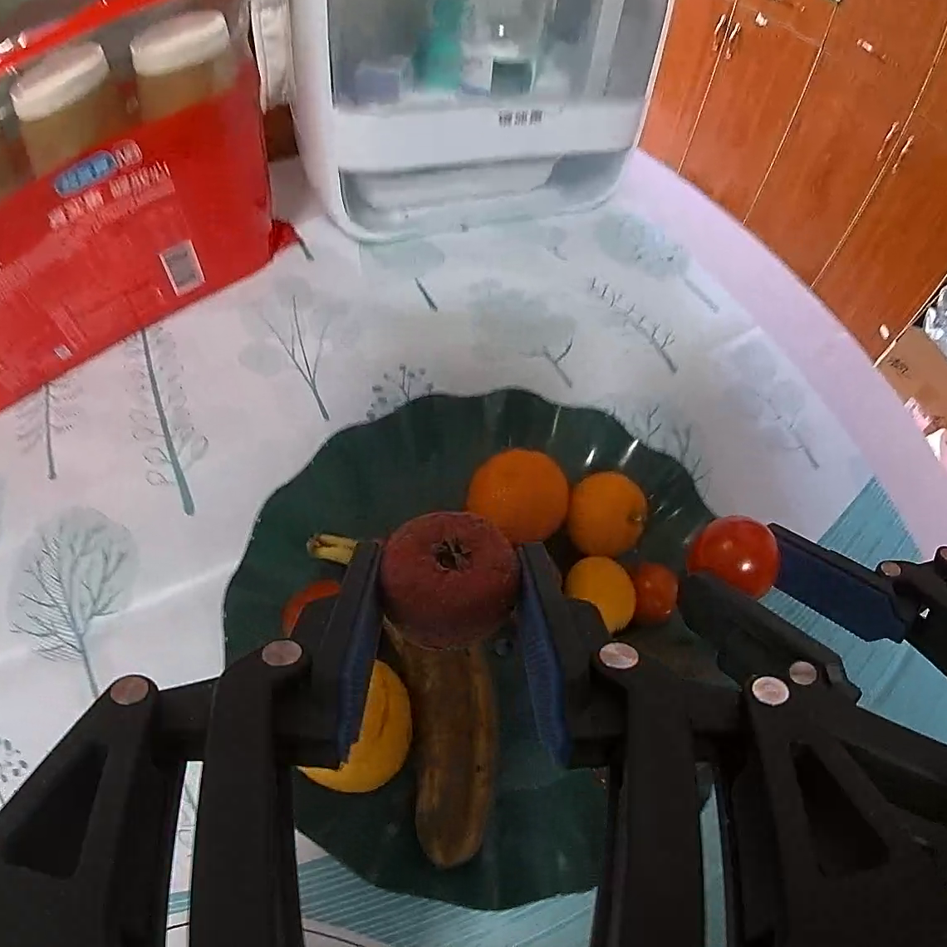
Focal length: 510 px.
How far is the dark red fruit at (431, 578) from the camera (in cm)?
11.0
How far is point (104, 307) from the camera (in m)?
0.27
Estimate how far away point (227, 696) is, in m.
0.07
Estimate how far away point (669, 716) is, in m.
0.06
